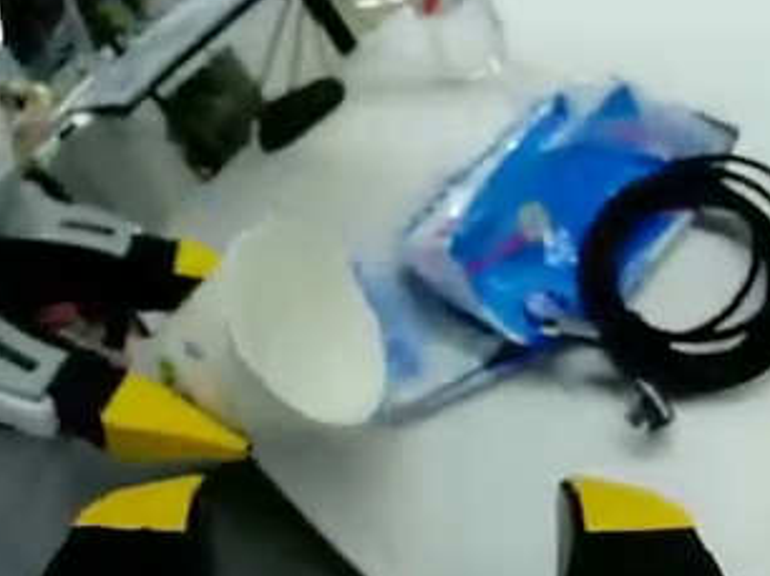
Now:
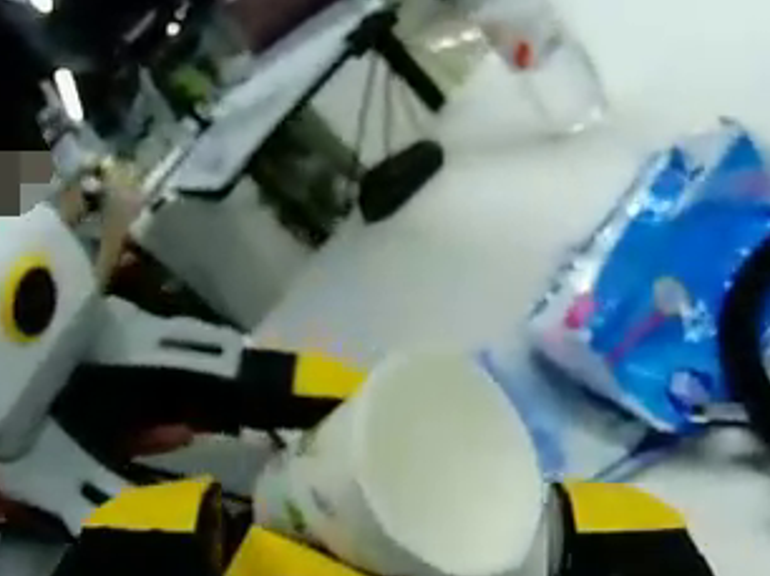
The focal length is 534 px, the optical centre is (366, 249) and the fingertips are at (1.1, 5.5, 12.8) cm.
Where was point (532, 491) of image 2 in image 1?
[376, 358]
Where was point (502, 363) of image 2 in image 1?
[371, 274]
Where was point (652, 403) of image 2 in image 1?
[508, 317]
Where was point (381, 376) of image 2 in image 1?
[241, 237]
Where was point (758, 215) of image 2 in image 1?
[633, 161]
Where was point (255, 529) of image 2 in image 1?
[129, 378]
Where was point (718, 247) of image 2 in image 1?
[588, 186]
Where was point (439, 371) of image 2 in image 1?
[297, 244]
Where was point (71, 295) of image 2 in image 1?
out of view
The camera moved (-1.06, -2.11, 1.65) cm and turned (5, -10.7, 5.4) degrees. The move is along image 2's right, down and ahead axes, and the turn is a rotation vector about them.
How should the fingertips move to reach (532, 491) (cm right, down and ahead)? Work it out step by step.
Same point in image 1: (376, 358)
Lens distortion: too large to triangulate
Depth by eye ≈ 14.5 cm
Right of the camera ≈ 5.1 cm
Down from the camera ≈ 7.4 cm
Offset = (right, down, depth) - fingertips = (5.1, 7.4, 14.5) - (1.1, 5.5, 12.8) = (4.0, 1.9, 1.7) cm
Between the fingers? no
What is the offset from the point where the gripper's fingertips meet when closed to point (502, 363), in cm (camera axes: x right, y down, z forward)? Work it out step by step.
Same point in image 1: (371, 274)
Lens distortion: too large to triangulate
Depth by eye ≈ 25.6 cm
Right of the camera ≈ 6.8 cm
Down from the camera ≈ 5.7 cm
Offset = (right, down, depth) - fingertips = (6.8, 5.7, 25.6) - (1.1, 5.5, 12.8) = (5.7, 0.2, 12.8) cm
Between the fingers? no
